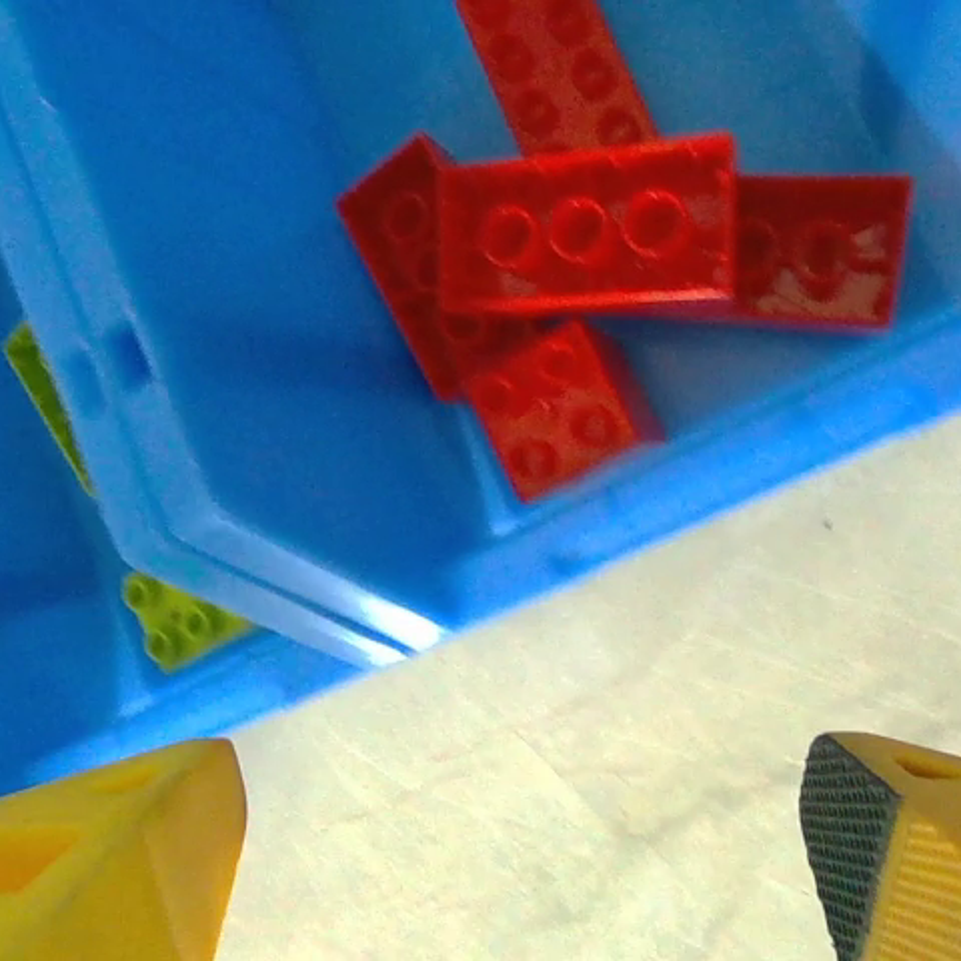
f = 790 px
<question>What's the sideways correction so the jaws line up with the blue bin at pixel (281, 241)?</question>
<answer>left by 5.5 cm</answer>
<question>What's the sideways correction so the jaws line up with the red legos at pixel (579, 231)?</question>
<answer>right by 1.3 cm</answer>
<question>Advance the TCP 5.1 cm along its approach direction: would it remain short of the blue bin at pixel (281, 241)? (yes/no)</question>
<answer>yes</answer>
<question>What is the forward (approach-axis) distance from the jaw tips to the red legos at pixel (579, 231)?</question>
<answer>10.6 cm</answer>
